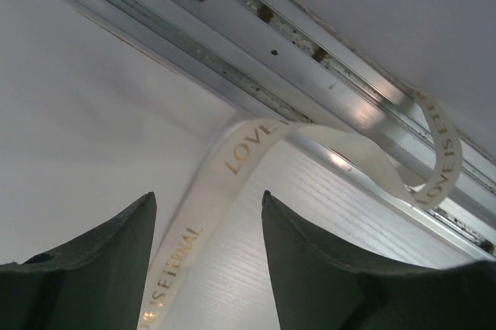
Should someone who says the aluminium rail located at (330, 76) appears right of the gripper in the wrist camera view be corrected? No.
Which should a helper touch first if told to work through the objects from right to left in this photo, the aluminium rail located at (330, 76) or the ribbon located at (248, 147)? The aluminium rail.
